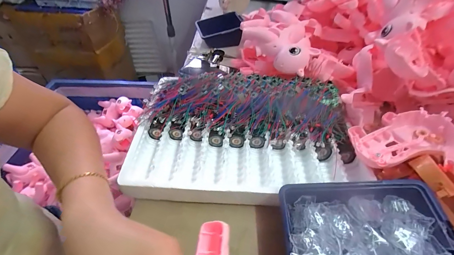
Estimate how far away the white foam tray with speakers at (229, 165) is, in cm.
37.8
